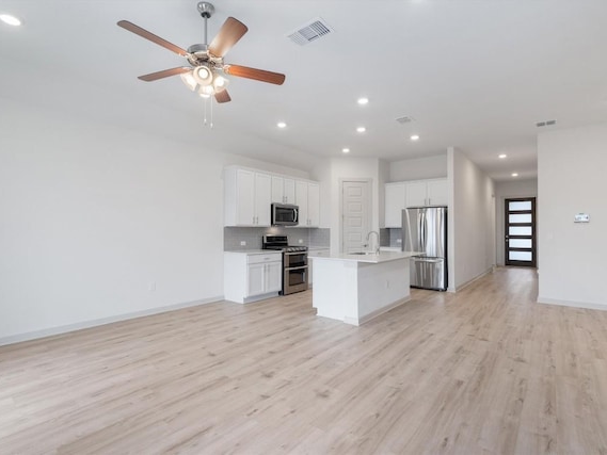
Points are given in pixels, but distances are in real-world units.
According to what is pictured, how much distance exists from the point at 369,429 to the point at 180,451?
45.4 inches

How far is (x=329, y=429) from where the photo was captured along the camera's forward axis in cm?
205

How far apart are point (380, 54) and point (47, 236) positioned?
427cm

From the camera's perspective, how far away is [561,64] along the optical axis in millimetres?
3263

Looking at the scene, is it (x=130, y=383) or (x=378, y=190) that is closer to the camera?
(x=130, y=383)

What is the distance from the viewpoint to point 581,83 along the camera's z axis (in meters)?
3.71

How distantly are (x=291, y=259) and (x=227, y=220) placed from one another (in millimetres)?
1470

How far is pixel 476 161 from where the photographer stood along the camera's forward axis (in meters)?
7.95

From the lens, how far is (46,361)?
311cm

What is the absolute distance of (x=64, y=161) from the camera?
157 inches

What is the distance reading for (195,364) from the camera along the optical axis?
9.96 feet

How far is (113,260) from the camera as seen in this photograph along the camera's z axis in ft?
14.5

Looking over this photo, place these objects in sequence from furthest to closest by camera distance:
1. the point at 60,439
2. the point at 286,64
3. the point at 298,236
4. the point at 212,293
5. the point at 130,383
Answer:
the point at 298,236, the point at 212,293, the point at 286,64, the point at 130,383, the point at 60,439

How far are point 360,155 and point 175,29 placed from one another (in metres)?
5.19

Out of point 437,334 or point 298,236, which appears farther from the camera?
point 298,236

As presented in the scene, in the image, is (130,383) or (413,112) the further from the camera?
(413,112)

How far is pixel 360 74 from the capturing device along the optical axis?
3445mm

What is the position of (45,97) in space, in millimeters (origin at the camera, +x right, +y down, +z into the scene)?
(-2968, -1496, 3656)

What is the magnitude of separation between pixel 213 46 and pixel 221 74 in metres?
0.64

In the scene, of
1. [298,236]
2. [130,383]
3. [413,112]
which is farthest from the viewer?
[298,236]

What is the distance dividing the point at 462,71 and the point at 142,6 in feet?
10.0

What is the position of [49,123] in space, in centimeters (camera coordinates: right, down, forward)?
(-308, -127, 385)

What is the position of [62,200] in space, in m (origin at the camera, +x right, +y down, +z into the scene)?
(-2.99, -0.33, 3.95)
